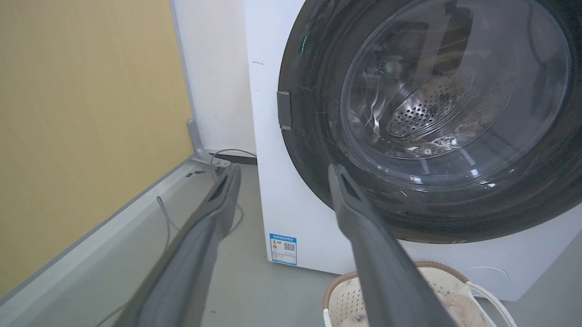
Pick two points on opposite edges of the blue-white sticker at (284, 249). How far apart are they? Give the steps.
Physical size: about 6.7 cm
Edge pixels: (271, 249), (296, 249)
Apparent size = 296 - 271 = 25 px
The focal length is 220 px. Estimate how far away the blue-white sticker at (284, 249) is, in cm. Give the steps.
Depth = focal length * physical size / apparent size = 220 * 6.7 / 25 = 59.0 cm
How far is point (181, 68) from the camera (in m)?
0.92
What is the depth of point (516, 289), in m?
0.46
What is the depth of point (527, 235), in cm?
39.1
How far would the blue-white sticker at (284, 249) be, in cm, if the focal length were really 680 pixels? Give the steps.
Depth = focal length * physical size / apparent size = 680 * 6.7 / 25 = 182.2 cm
